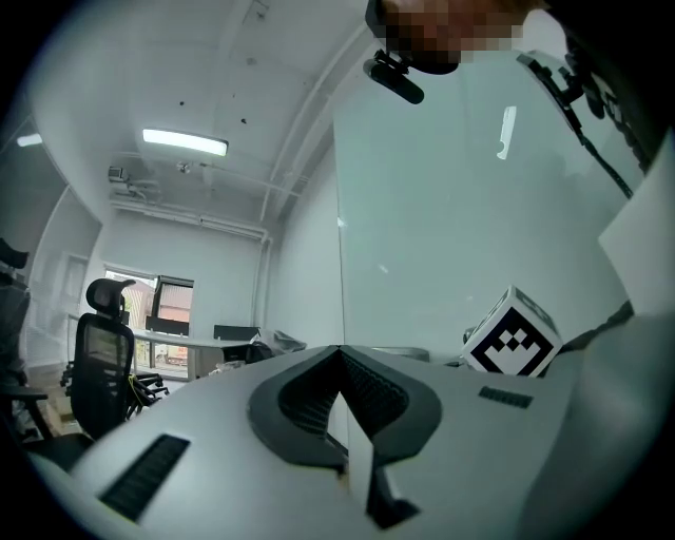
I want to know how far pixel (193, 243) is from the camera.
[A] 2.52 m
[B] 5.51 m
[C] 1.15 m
[A]
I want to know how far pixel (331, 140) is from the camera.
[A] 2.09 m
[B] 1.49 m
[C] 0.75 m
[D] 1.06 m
[A]
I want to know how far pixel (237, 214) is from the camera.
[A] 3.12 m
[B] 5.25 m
[A]
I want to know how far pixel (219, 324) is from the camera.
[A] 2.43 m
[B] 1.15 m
[A]
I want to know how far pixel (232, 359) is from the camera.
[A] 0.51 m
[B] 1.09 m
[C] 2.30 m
[B]
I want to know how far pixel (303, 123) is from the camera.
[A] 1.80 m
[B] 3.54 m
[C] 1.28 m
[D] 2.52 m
[A]
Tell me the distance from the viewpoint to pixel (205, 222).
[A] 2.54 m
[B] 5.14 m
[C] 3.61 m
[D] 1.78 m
[A]
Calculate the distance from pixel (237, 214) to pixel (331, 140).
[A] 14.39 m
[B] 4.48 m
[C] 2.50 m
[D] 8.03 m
[C]
